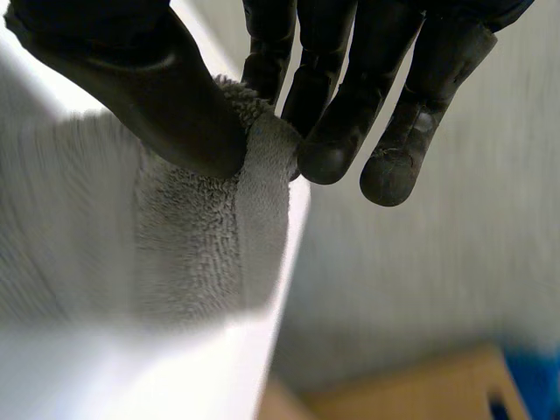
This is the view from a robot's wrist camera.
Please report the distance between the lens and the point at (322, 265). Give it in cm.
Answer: Approx. 74.6 cm.
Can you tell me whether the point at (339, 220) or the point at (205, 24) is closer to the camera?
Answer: The point at (205, 24).
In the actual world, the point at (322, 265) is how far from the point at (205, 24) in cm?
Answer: Approx. 51.8 cm.
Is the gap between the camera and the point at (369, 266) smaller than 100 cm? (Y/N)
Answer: Y.
